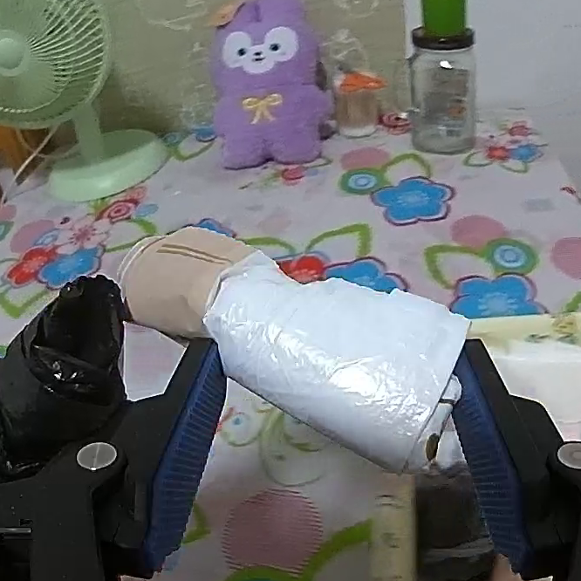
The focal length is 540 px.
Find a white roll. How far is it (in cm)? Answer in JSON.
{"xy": [352, 360], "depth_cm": 10.5}
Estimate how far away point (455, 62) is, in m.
0.566
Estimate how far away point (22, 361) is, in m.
0.104
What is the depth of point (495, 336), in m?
0.257
